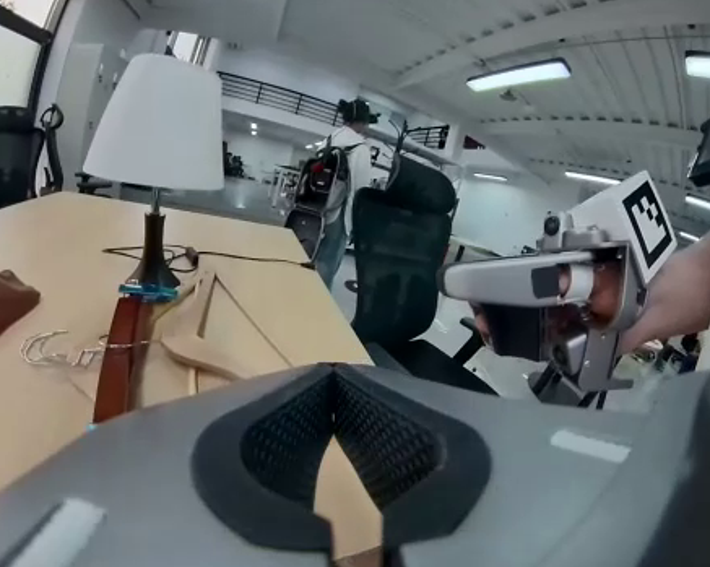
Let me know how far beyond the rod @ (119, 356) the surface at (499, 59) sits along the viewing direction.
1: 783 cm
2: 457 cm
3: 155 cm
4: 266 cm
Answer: 3
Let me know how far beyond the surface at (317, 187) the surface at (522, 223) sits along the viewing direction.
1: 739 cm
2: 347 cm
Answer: 2
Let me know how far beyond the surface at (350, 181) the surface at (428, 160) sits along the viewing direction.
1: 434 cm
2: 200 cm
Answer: 2
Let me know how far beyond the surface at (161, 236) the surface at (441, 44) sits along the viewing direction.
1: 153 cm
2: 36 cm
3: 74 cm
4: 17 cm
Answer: 1
